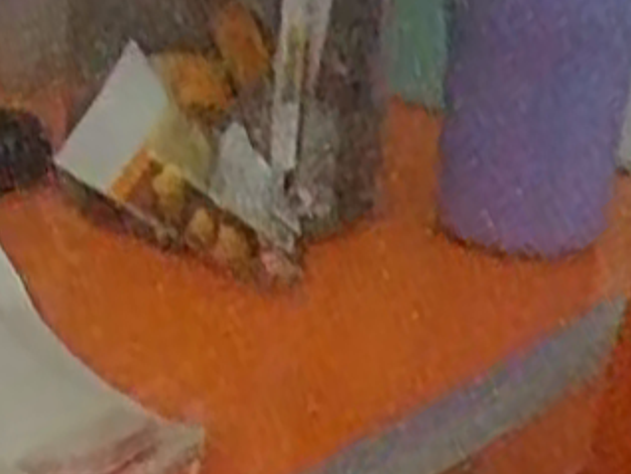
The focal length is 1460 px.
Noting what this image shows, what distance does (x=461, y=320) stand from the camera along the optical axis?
0.644m

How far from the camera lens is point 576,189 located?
663 mm

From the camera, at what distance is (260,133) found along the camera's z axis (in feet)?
1.767

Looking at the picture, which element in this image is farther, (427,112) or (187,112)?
(427,112)

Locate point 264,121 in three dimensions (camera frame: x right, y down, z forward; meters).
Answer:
(-0.019, -0.043, 0.539)

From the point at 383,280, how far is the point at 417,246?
0.022m

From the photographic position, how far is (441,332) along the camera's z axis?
642 mm

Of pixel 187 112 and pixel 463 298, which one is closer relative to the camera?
pixel 187 112

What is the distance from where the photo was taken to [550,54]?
0.634 m

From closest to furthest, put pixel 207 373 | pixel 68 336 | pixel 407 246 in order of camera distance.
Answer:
pixel 68 336 < pixel 207 373 < pixel 407 246

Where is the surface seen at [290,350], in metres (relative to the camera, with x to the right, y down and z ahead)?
(-0.010, 0.046, 0.587)

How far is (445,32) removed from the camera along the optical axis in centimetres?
59.5

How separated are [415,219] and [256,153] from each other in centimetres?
10.4

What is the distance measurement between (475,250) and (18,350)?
0.717ft

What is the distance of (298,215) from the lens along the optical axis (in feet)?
1.852

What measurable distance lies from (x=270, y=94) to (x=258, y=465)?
158 millimetres

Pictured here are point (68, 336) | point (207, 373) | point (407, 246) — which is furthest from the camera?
point (407, 246)

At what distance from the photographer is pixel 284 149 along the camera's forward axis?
1.803ft

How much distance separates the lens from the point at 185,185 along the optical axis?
516mm

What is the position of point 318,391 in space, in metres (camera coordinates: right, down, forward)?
(0.001, 0.064, 0.607)

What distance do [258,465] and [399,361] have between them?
0.256 feet

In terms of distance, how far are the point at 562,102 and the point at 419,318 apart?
4.57 inches

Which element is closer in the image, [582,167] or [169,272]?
[169,272]
